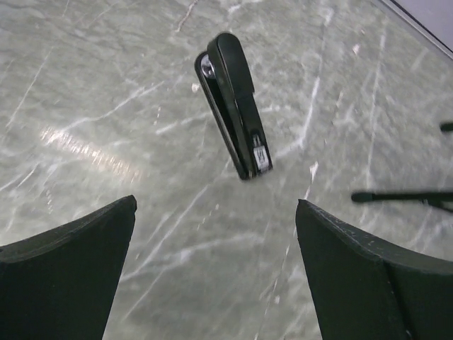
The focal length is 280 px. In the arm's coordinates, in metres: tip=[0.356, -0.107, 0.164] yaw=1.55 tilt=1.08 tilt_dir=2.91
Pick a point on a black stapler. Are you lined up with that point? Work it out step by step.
Black stapler: pixel (222, 70)
Where the gripper would land if lowered straight down: (167, 209)
Gap right in the picture ~ 0.036 m
Gap up in the picture ~ 0.132 m
Picture right, in the arm's axes = (cos(yaw), sin(yaw)) = (cos(1.55), sin(1.55)) = (0.021, 1.000)
Picture up, in the arm's axes = (-sin(yaw), cos(yaw)) = (-1.000, 0.021)
Move = gap right * picture right + gap up * picture up = 0.036 * (0.021, 1.000) + 0.132 * (-1.000, 0.021) = (-0.131, 0.039) m
Target = tip + move = (0.356, -0.107) + (-0.131, 0.039) = (0.225, -0.068) m
Length of the move = sqrt((-0.131)**2 + 0.039**2) = 0.137 m
Lined up (within 0.02 m)? 0.137 >= 0.02, so no
